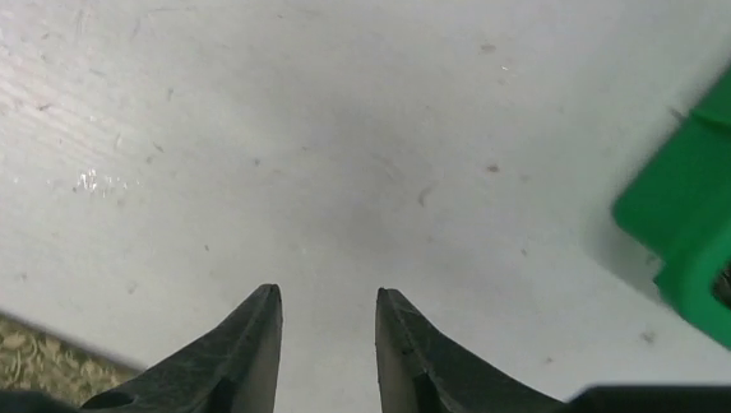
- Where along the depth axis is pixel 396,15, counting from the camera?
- approx. 7.4 inches
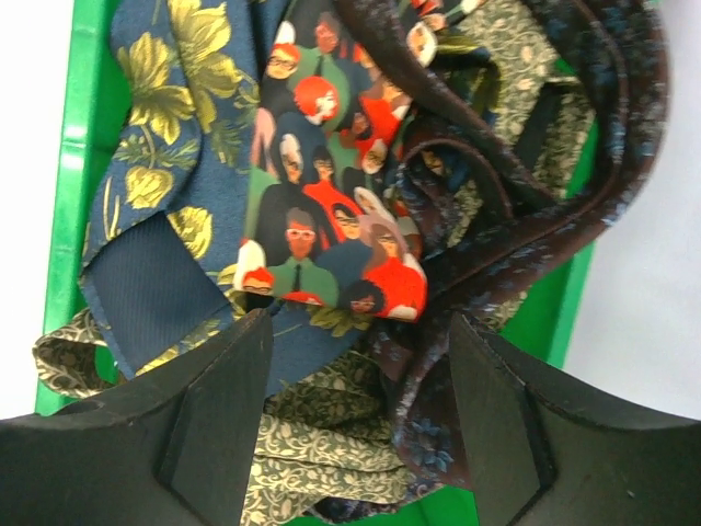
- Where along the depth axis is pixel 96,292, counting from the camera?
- approx. 7.5 inches
